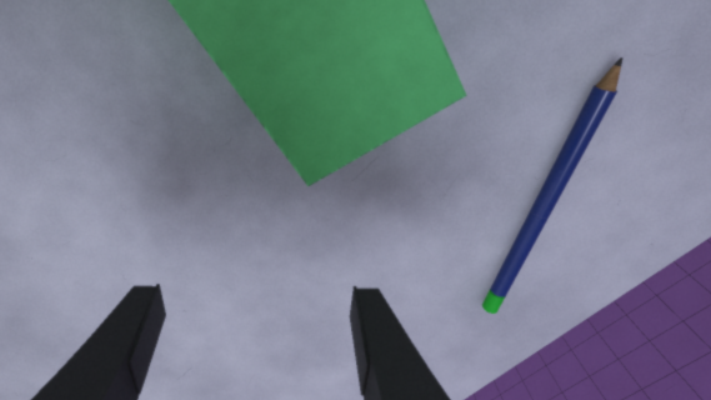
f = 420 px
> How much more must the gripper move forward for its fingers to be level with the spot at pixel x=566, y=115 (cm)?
5.9 cm.
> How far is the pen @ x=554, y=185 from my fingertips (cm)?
13.3 cm.
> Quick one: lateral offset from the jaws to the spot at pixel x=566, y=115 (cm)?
Right 12.1 cm.
